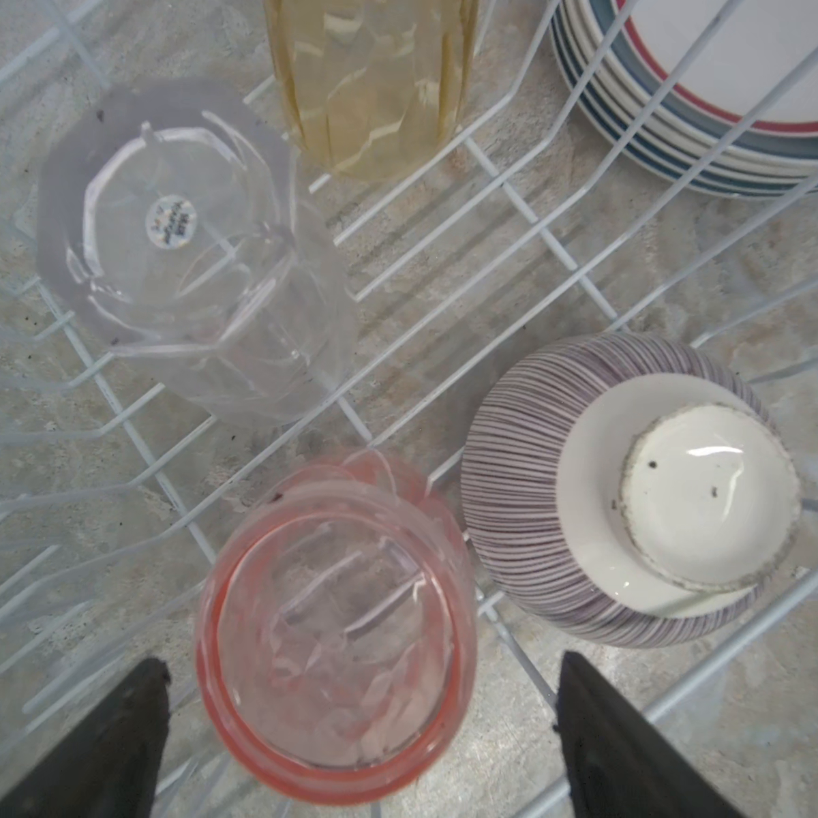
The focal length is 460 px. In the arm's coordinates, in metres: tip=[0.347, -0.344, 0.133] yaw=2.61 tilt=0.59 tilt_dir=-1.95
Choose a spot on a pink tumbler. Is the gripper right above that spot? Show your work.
Pink tumbler: at (332, 639)
Going straight down, the gripper lands at: (352, 671)
Gap right in the image ≈ -0.004 m
Gap up in the image ≈ 0.006 m
Image right, in the arm's axes = (cos(yaw), sin(yaw)) = (cos(2.61), sin(2.61)) = (-0.862, 0.507)
Image up, in the arm's axes = (-sin(yaw), cos(yaw)) = (-0.507, -0.862)
Move = gap right · image right + gap up · image up = -0.004 · (-0.862, 0.507) + 0.006 · (-0.507, -0.862) = (0.000, -0.007) m
New position = tip + move = (0.347, -0.344) + (0.000, -0.007) = (0.347, -0.351) m
Distance to move = √(0.000² + (-0.007)²) = 0.007 m
Lined up (within 0.02 m)? 0.007 < 0.02, so yes
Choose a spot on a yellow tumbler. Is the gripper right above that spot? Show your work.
Yellow tumbler: at (369, 86)
Going straight down, the gripper lands at: (352, 671)
Gap right in the image ≈ 0.003 m
Gap up in the image ≈ 0.164 m
Image right, in the arm's axes = (cos(yaw), sin(yaw)) = (cos(2.61), sin(2.61)) = (-0.862, 0.507)
Image up, in the arm's axes = (-sin(yaw), cos(yaw)) = (-0.507, -0.862)
Move = gap right · image right + gap up · image up = 0.003 · (-0.862, 0.507) + 0.164 · (-0.507, -0.862) = (-0.086, -0.140) m
New position = tip + move = (0.347, -0.344) + (-0.086, -0.140) = (0.261, -0.484) m
Distance to move = √((-0.086)² + (-0.140)²) = 0.164 m
Lined up (within 0.02 m)? 0.164 ≥ 0.02, so no
